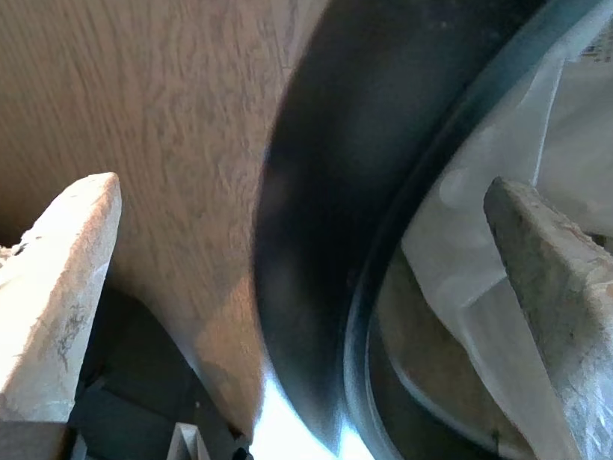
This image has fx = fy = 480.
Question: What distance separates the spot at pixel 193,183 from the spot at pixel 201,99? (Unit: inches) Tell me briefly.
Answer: 3.7 inches

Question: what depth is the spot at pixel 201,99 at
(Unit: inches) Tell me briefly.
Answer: 17.0 inches from the camera.

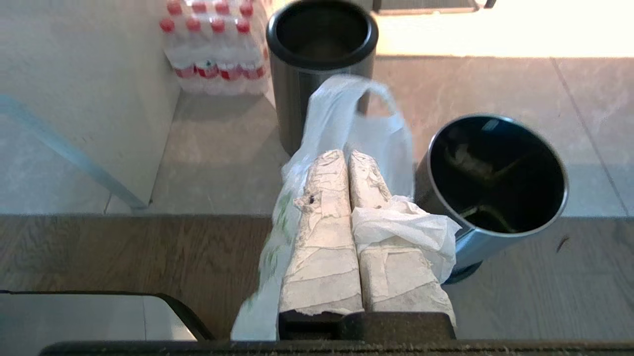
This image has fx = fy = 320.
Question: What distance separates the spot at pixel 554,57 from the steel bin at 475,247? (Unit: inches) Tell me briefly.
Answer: 34.4 inches

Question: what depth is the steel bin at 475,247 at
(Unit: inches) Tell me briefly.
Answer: 18.6 inches from the camera.

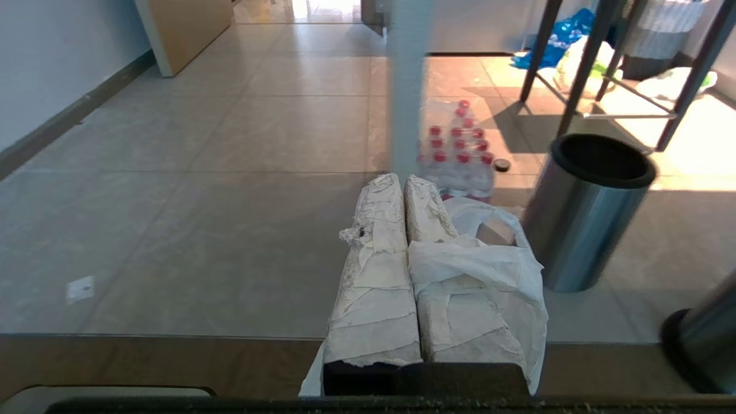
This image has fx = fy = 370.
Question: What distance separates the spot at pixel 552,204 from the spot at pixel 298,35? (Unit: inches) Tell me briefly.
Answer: 86.4 inches

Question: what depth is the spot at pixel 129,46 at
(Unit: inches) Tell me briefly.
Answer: 74.4 inches from the camera.

